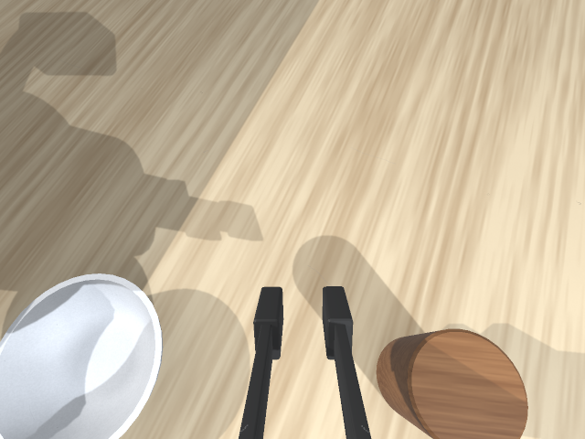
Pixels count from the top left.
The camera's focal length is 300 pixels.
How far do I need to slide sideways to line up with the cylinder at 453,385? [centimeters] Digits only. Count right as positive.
5
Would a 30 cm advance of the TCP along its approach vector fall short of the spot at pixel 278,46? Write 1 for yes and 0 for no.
0
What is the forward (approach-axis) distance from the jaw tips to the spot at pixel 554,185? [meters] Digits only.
0.09
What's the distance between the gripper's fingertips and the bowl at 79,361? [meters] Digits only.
0.13
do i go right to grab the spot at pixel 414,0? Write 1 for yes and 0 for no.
1
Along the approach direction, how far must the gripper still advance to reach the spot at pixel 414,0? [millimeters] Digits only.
212
